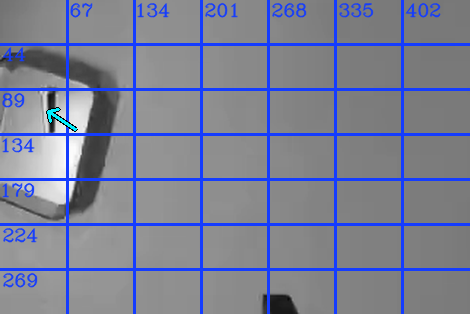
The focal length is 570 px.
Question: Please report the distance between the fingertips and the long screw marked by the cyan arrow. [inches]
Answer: 10.1 in

